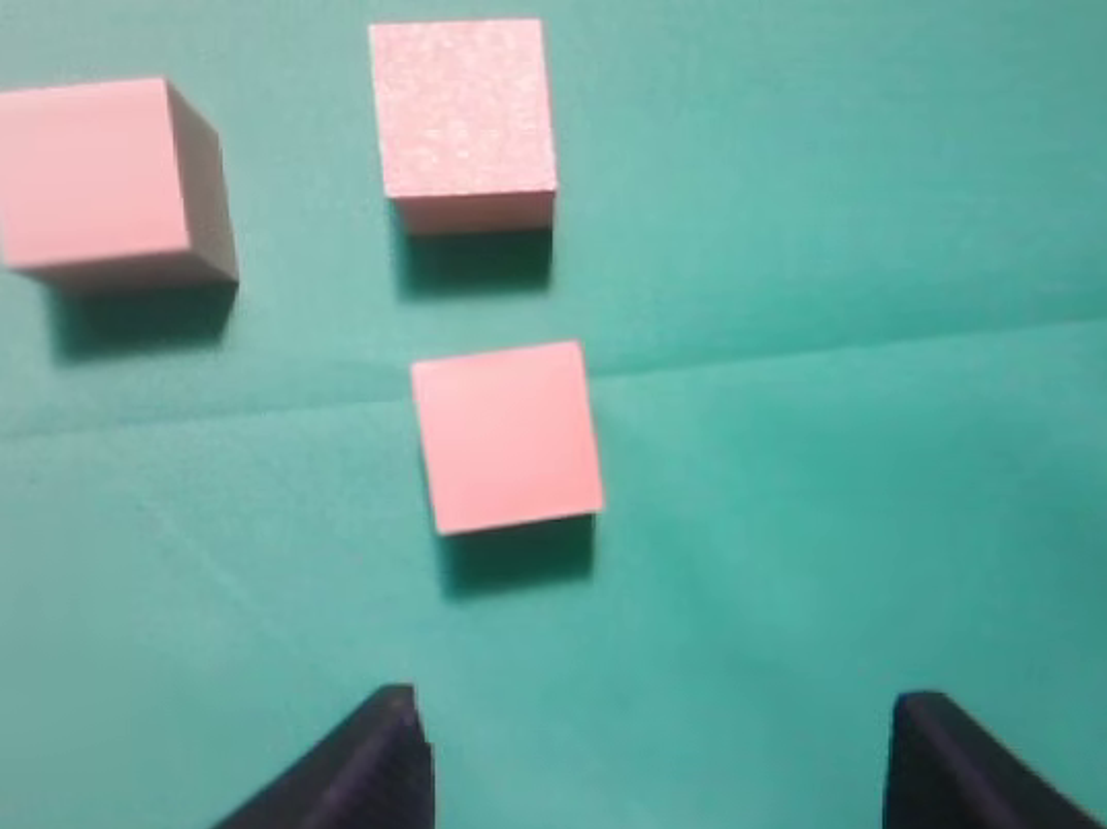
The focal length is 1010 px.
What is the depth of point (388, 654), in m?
0.203
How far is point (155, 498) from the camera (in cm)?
19.8
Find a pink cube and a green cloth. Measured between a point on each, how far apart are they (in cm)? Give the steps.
Pink cube: pixel (112, 174), depth ≈ 17.0 cm
Green cloth: pixel (936, 287), depth ≈ 21.7 cm
Offset in the image plane ≈ 15.1 cm
Depth offset = 21.7 - 17.0 = 4.7 cm
Straight-line distance = sqrt(offset in the image plane^2 + depth offset^2) = sqrt(15.1^2 + 4.7^2) = 15.8 cm
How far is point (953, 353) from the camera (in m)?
0.218
